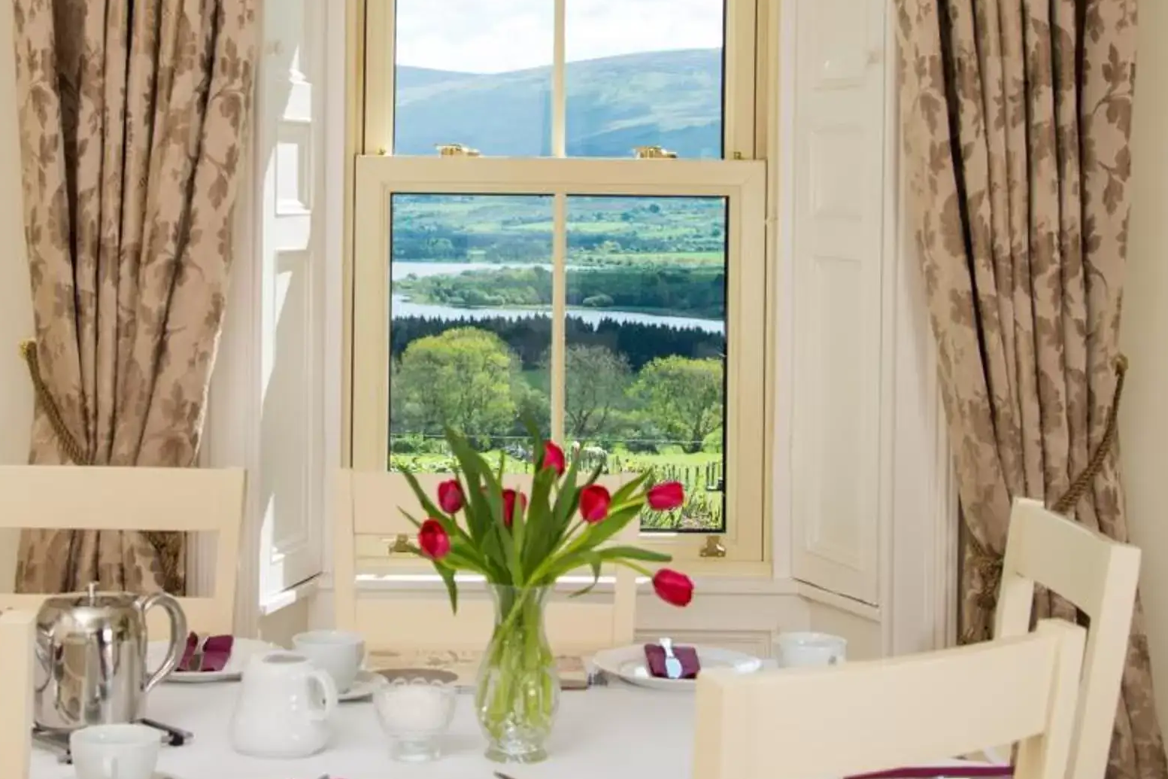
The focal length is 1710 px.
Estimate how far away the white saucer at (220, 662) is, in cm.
224.2
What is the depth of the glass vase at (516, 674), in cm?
187.5
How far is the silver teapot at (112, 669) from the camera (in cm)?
192.4
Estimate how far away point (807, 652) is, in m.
2.076
